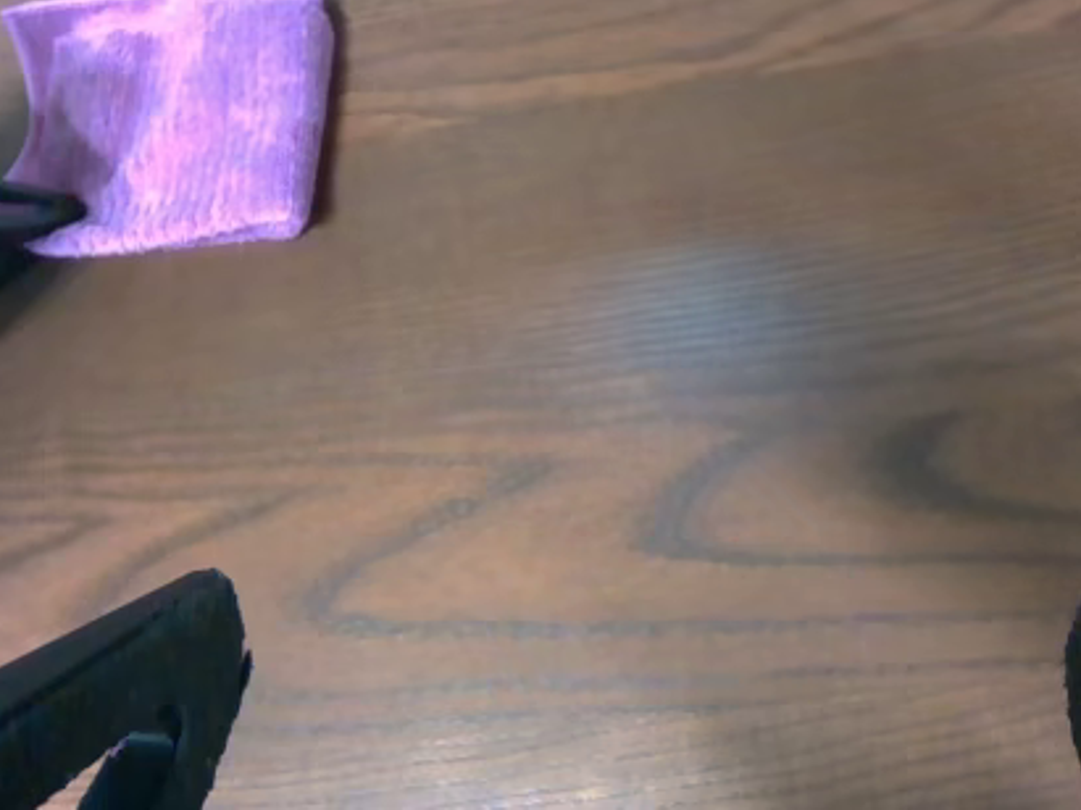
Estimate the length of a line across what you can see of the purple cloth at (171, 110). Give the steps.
True size ≈ 14.8 cm
Opposite edges: (30, 124), (323, 97)
Apparent size = sqrt((323 - 30)^2 + (124 - 97)^2) = 294 px
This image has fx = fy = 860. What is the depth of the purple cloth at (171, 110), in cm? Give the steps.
Depth = focal length * true size / apparent size = 860 * 14.8 / 294 = 43.3 cm
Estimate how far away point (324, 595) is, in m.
0.332
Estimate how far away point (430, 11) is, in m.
0.456
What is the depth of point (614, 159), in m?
0.399
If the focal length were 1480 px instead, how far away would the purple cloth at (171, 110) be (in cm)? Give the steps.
Depth = focal length * true size / apparent size = 1480 * 14.8 / 294 = 74.5 cm
